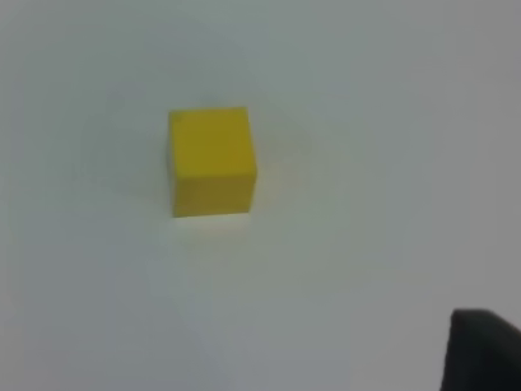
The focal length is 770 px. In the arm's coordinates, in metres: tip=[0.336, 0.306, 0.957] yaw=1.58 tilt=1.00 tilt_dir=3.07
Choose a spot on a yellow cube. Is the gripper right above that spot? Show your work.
Yellow cube: at (212, 162)
Where the gripper would land: below the picture
Error right in the picture ≈ 0.029 m
Error up in the picture ≈ 0.151 m
Picture right, in the arm's axes = (cos(yaw), sin(yaw)) = (cos(1.58), sin(1.58)) = (-0.009, 1.000)
Picture up, in the arm's axes = (-sin(yaw), cos(yaw)) = (-1.000, -0.009)
Move = error right × picture right + error up × picture up = 0.029 × (-0.009, 1.000) + 0.151 × (-1.000, -0.009) = (-0.151, 0.028) m
Goal = tip + move = (0.336, 0.306) + (-0.151, 0.028) = (0.185, 0.334) m
Distance to move = √((-0.151)² + 0.028²) = 0.154 m
Lined up (within 0.02 m)? 0.154 ≥ 0.02, so no
